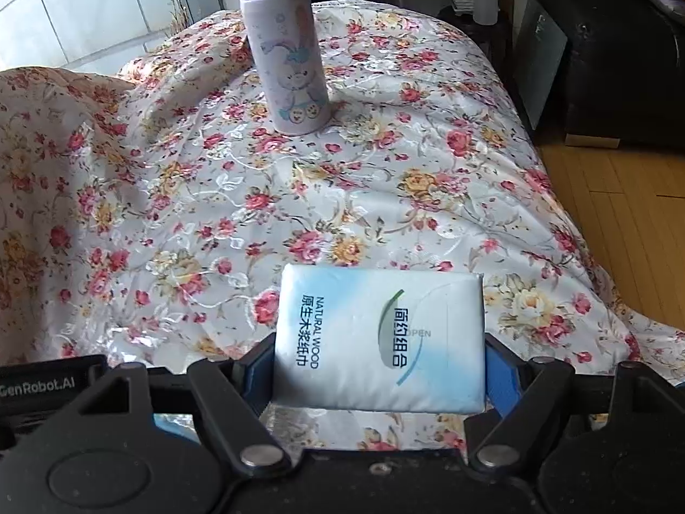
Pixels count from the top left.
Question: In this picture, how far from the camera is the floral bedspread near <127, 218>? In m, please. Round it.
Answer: Its depth is about 0.32 meters.

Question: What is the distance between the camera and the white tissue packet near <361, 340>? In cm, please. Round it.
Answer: Its depth is about 12 centimeters.

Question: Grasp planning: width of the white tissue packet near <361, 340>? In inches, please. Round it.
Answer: 2 inches or so.

